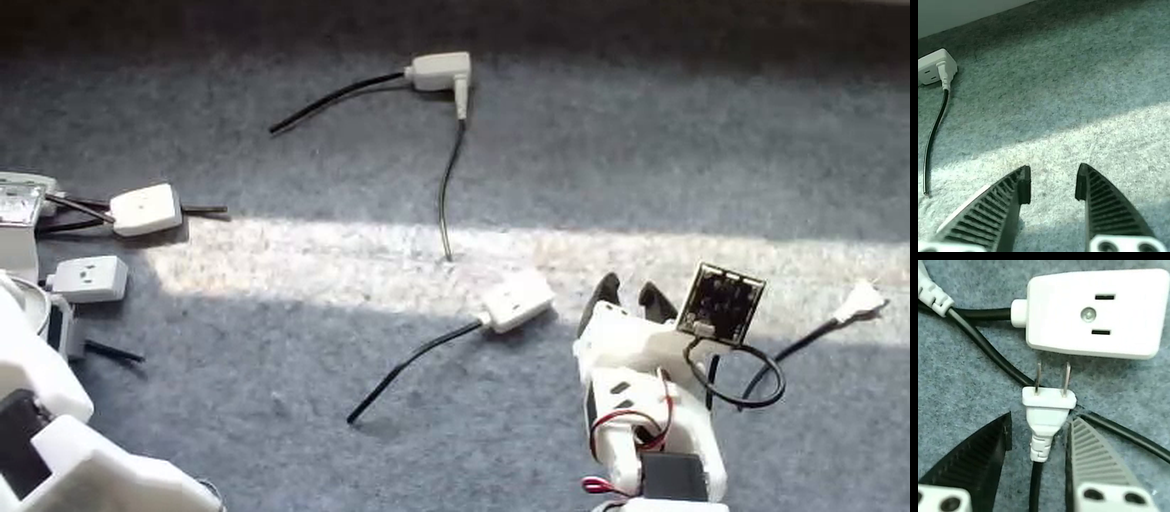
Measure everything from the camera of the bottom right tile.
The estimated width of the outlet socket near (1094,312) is 0.036 meters.
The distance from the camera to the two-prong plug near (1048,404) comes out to 0.124 meters.
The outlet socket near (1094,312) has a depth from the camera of 0.106 meters.
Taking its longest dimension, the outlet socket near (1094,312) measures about 0.068 meters.
